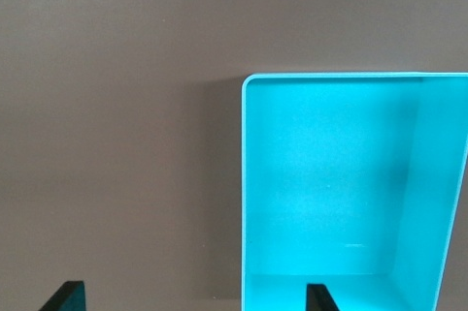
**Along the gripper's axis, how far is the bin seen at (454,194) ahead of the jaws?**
25.0 centimetres

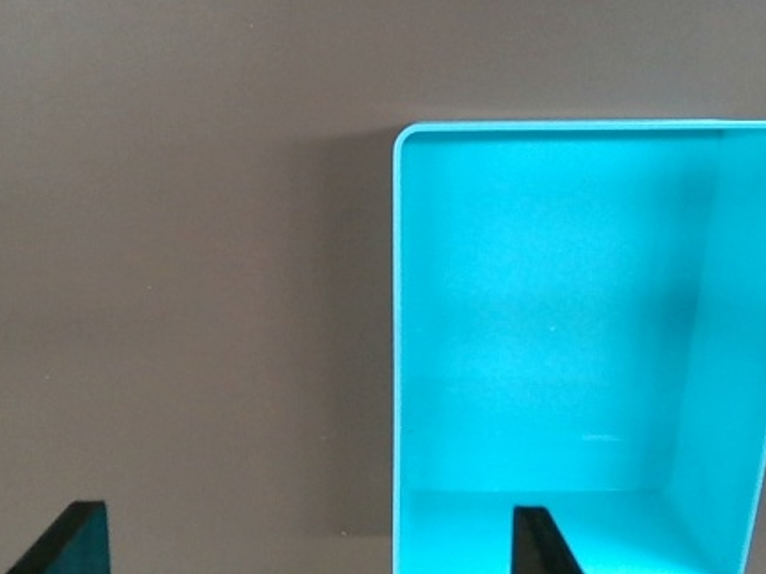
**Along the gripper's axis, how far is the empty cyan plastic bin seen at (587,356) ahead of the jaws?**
36.0 centimetres

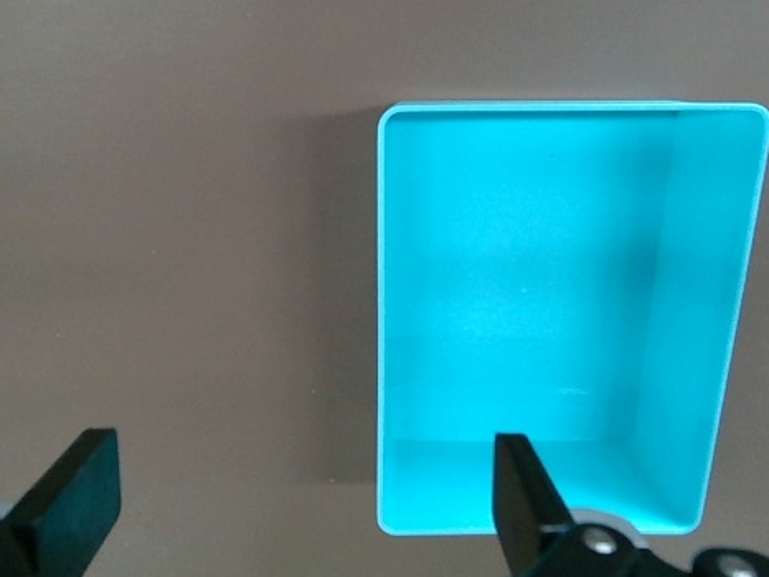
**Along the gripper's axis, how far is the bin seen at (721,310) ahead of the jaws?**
26.7 centimetres

